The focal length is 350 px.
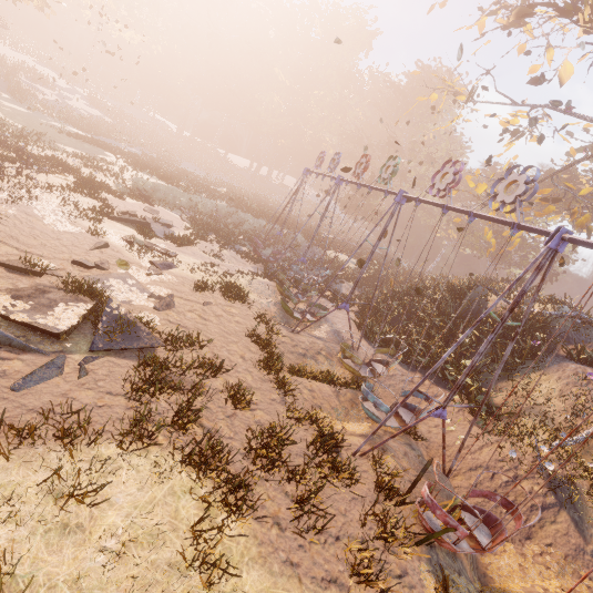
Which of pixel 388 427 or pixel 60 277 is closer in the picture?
pixel 60 277

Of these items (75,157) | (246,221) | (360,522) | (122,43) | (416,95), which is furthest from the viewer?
(122,43)

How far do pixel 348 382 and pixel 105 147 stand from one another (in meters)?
31.6

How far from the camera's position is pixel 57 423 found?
5563 mm

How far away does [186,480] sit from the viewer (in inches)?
225

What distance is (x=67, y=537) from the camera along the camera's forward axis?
13.8 ft

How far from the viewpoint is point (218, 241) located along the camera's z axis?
2154 centimetres

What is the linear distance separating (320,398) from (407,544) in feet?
14.2

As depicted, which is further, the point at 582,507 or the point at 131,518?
the point at 582,507

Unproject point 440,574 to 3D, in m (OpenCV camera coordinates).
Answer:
(2.58, 5.04, 6.47)

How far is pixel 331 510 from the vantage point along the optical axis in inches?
256

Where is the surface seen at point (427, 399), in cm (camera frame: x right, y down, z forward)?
(391, 313, 1090)

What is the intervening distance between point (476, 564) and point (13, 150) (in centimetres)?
2720

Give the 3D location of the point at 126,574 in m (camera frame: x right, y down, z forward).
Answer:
(-2.08, 3.41, 4.15)

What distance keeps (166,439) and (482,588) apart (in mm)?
7311

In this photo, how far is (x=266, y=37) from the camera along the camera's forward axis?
6322 cm

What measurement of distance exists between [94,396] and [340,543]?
5119 millimetres

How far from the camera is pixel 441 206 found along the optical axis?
415 inches

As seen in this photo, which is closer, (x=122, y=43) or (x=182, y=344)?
(x=182, y=344)

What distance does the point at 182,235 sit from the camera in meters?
18.5

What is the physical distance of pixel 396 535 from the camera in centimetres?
654

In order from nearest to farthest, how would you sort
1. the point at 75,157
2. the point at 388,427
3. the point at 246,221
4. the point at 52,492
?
the point at 52,492
the point at 388,427
the point at 75,157
the point at 246,221

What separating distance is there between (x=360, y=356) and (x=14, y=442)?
11.7m
